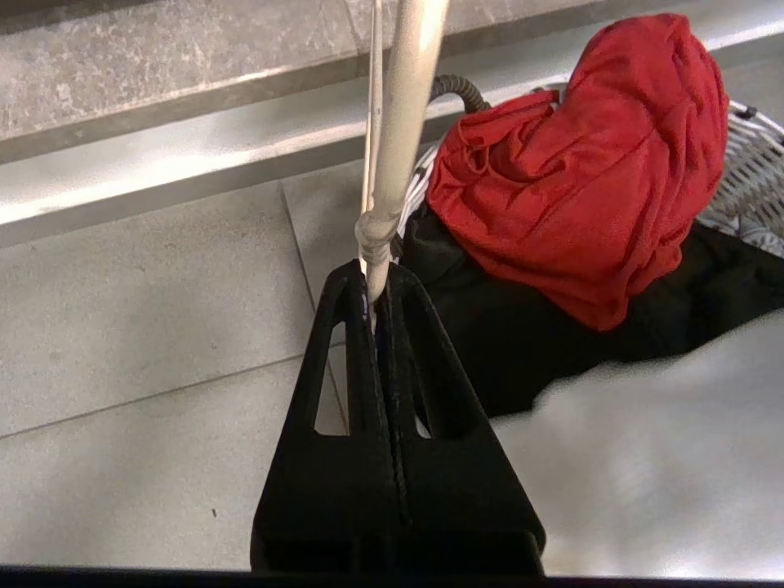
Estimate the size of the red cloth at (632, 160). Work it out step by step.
Real size: about 19.7 cm
Opposite edges: (478, 261), (727, 99)
Size in pixels = sqrt((727 - 478)^2 + (261 - 99)^2) = 297 px
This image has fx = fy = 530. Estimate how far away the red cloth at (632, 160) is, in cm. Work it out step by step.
Depth = focal length * real size / size in pixels = 530 * 19.7 / 297 = 35.2 cm
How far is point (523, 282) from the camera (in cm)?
37.8
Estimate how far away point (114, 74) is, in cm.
45.1
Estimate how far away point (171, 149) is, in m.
0.601
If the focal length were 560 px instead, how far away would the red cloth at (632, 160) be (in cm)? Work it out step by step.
Depth = focal length * real size / size in pixels = 560 * 19.7 / 297 = 37.1 cm
